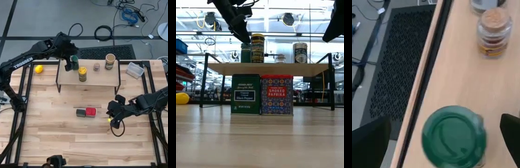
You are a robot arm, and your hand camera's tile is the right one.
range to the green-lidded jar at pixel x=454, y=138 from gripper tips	1.1 centimetres.
